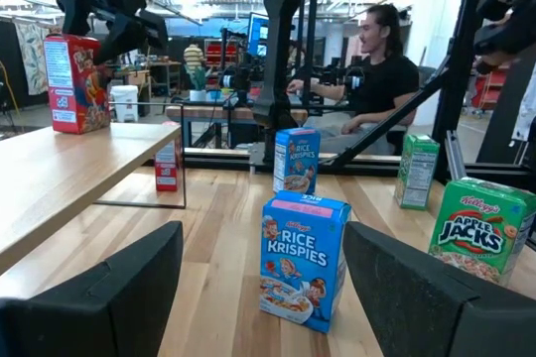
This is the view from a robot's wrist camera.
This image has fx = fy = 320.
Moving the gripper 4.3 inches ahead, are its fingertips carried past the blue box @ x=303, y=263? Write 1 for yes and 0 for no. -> 0
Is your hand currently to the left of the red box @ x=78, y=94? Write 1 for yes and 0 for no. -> 0
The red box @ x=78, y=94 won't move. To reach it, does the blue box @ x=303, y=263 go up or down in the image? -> up
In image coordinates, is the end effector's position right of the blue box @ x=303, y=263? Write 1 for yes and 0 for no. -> 0
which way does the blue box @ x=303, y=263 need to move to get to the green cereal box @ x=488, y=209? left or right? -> right
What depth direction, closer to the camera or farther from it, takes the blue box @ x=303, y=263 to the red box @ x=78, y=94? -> farther
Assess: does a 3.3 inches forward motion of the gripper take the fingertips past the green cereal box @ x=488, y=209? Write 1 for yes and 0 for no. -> 0
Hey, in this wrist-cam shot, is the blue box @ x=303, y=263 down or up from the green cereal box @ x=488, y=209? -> down
